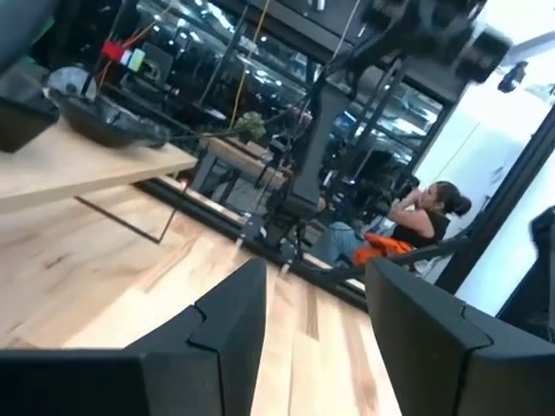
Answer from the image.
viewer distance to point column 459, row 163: 164.0 in
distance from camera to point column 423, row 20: 18.7 in
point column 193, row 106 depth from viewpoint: 163.0 in
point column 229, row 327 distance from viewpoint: 2.6 in
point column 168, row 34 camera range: 160.2 in
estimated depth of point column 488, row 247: 28.7 in
